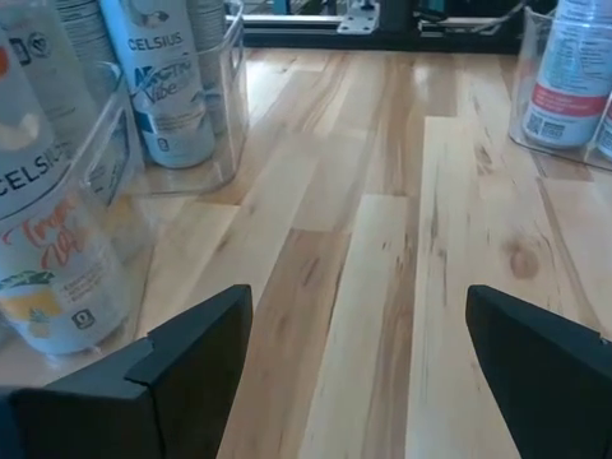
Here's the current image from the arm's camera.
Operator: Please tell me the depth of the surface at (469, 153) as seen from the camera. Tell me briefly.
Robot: 34.7 cm, roughly.
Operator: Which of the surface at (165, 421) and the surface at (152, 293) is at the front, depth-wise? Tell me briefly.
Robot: The surface at (165, 421), I think.
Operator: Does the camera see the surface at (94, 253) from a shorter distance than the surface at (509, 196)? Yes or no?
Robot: Yes
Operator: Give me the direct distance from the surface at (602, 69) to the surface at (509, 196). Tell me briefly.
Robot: I get 10.8 cm.
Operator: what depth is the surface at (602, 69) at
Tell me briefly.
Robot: Looks like 27.9 cm.
